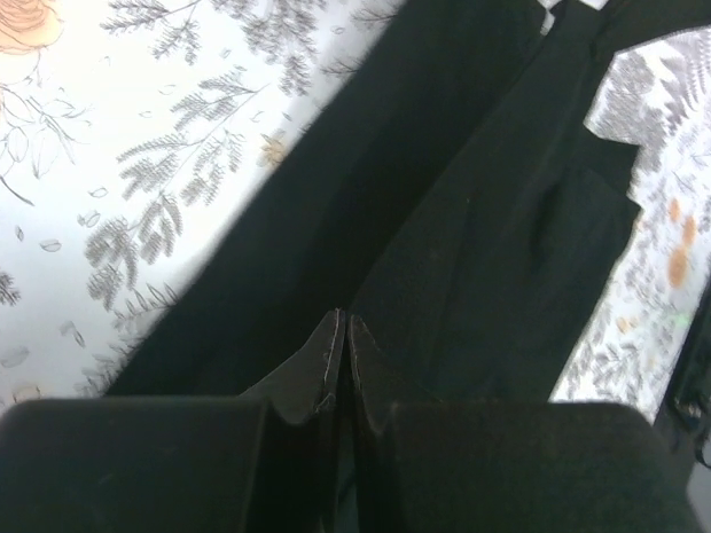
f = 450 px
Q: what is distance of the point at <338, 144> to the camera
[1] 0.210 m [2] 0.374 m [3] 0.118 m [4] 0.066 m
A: [1]
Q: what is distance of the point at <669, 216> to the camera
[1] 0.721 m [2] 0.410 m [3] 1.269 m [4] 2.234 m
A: [2]
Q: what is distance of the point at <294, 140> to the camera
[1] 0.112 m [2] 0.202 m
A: [2]
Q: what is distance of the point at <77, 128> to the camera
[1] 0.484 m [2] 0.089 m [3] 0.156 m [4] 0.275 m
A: [3]
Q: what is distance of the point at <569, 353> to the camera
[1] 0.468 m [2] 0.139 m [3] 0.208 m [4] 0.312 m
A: [4]
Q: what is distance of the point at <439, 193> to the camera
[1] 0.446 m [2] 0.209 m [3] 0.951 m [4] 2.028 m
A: [2]
